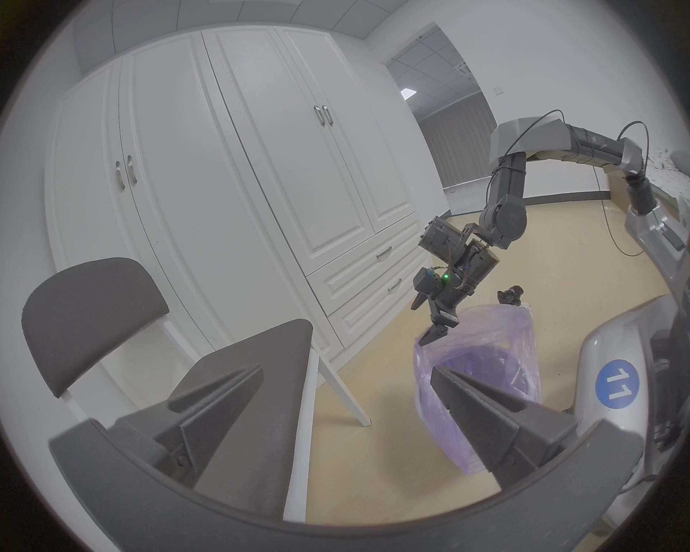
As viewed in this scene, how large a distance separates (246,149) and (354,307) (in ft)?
2.465

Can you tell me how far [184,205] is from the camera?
0.438 m

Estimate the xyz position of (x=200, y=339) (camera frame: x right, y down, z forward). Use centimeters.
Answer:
(-45.7, 19.7, 48.0)

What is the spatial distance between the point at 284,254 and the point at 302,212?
0.170m

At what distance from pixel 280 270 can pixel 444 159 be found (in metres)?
6.729

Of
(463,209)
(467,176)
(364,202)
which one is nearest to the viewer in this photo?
(364,202)

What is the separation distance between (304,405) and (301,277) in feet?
1.559

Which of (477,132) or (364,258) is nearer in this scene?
(364,258)

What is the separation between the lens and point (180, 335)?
15.76 inches

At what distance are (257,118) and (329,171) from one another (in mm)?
357

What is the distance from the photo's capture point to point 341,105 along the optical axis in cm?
71.9

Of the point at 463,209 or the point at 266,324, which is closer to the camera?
the point at 266,324

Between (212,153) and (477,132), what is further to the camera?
(477,132)

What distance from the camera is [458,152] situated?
482.1 centimetres

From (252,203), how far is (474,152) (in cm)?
705.0

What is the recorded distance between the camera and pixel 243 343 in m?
0.390

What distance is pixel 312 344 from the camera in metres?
0.386

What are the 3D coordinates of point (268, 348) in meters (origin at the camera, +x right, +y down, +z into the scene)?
(-0.144, 0.134, 0.323)

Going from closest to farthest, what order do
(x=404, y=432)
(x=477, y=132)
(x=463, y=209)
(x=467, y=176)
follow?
(x=404, y=432)
(x=463, y=209)
(x=477, y=132)
(x=467, y=176)

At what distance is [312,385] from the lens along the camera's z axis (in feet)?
0.996

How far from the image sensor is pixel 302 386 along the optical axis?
229 millimetres

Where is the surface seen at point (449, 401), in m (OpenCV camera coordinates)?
(0.048, 0.058, 0.069)

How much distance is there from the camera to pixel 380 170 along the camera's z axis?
0.867 metres
